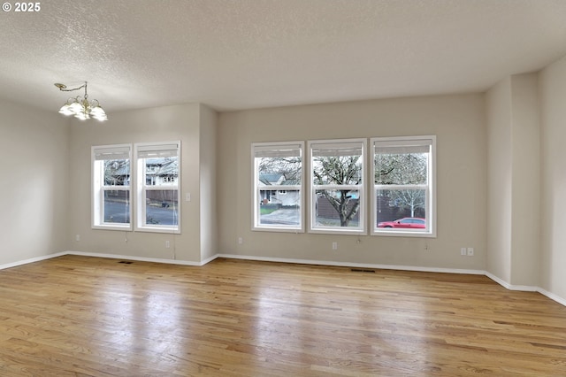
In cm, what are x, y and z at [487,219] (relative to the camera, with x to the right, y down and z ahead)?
(305, 47, 399)

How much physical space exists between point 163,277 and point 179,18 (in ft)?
10.9

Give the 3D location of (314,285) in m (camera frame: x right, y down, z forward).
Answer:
(0.42, 1.29, 3.58)

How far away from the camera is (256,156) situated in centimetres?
491

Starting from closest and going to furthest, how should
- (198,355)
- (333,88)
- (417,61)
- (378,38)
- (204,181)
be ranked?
(198,355)
(378,38)
(417,61)
(333,88)
(204,181)

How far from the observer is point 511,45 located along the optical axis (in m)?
2.72

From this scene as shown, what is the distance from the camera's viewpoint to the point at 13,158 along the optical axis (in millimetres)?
4539

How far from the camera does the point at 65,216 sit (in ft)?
17.6

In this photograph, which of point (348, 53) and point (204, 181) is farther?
point (204, 181)

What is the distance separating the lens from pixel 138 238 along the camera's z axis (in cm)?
493

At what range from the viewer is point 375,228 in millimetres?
4395

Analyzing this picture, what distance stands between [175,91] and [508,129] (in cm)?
462

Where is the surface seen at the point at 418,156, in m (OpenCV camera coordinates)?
(2.18, -0.52, 4.30)

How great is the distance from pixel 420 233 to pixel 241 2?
3943 millimetres

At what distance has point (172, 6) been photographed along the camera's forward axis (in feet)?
6.95

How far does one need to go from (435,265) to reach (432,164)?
1588 mm

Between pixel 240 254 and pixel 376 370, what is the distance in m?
3.41

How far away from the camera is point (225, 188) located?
5.05 meters

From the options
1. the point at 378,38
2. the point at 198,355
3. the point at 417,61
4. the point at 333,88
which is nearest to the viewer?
the point at 198,355

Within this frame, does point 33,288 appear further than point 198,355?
Yes

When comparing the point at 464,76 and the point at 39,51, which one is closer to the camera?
the point at 39,51

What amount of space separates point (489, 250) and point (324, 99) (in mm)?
3375

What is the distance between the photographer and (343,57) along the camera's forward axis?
2.95 meters
